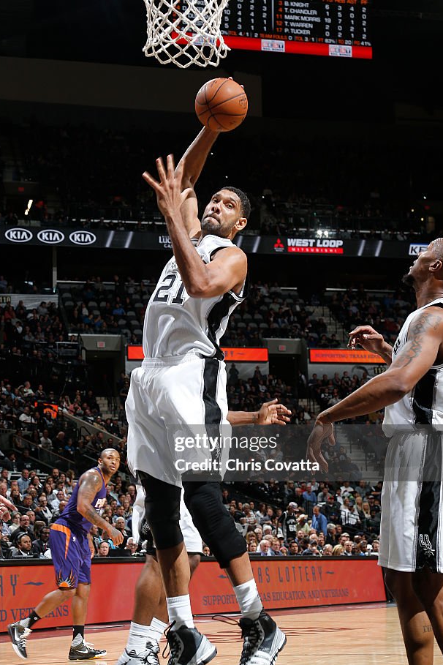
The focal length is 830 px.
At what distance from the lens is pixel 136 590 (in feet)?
14.7

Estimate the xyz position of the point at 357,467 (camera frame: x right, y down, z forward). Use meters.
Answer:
(3.20, 3.19, 19.64)

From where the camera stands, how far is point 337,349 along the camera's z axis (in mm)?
25202

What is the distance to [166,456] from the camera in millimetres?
4103

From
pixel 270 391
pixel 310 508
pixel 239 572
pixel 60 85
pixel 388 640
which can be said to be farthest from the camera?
pixel 60 85

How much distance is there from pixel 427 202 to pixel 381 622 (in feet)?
70.0

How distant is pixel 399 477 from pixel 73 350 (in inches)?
736

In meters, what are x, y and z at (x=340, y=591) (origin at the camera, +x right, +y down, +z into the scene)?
(2.02, 4.40, 14.14)

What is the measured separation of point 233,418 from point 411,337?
119 centimetres

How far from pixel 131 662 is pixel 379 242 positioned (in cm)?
2342

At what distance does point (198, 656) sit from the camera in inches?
153

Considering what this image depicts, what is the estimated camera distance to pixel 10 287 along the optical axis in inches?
976

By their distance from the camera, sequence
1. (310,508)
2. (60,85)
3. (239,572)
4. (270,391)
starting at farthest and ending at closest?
(60,85) > (270,391) > (310,508) > (239,572)

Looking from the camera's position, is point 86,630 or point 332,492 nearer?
point 86,630

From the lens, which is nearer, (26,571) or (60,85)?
(26,571)

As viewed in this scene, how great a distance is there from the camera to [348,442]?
21135 mm

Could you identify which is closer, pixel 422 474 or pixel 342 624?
pixel 422 474

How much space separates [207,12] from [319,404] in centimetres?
1666

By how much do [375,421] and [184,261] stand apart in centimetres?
1894

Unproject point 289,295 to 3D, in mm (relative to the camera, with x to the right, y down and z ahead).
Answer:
(2274, -1254, 27902)

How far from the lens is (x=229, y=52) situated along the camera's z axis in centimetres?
2433

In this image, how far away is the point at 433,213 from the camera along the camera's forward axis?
29612 millimetres

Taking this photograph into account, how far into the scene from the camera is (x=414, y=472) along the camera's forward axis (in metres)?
4.33
